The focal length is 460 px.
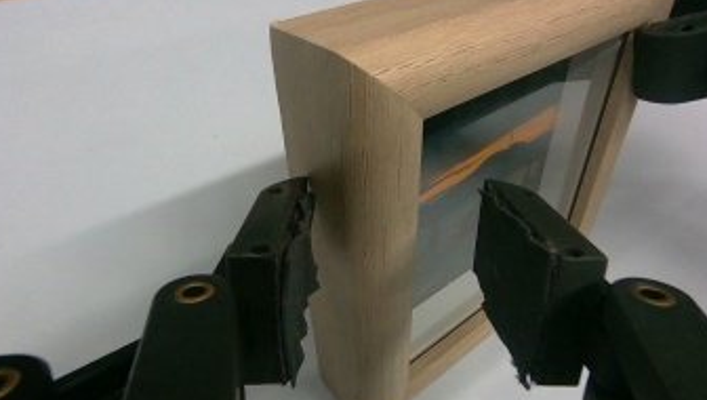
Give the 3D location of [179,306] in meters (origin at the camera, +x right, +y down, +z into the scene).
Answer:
(-0.025, 0.015, 0.065)

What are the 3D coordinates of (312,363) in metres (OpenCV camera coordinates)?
(-0.015, 0.059, 0.164)

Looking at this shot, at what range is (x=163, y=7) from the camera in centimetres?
26.1

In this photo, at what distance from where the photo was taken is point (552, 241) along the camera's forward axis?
0.240 ft

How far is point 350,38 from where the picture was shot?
0.080 m

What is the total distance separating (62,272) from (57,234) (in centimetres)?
1.7

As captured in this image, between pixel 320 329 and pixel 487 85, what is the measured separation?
3.22 inches

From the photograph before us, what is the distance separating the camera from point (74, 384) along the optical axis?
0.062 metres

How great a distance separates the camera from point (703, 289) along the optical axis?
0.217 m

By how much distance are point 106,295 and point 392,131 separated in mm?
135

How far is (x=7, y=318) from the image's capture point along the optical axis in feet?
0.502

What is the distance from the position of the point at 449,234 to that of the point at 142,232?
0.124 meters

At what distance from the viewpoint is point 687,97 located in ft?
0.423

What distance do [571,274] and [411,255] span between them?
3.5 centimetres

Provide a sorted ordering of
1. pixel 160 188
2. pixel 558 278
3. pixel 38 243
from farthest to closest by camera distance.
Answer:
pixel 160 188
pixel 38 243
pixel 558 278

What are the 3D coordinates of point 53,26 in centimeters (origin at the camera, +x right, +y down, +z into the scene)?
(-15.6, -9.0, 23.6)

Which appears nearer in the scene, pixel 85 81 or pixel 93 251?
pixel 93 251

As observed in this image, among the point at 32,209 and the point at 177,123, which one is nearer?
the point at 32,209

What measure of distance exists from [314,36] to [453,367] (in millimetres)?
137

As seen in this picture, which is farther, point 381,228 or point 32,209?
point 32,209

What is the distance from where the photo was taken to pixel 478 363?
0.575ft

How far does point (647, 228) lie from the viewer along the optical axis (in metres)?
0.232

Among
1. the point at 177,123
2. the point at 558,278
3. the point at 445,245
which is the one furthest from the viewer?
the point at 177,123
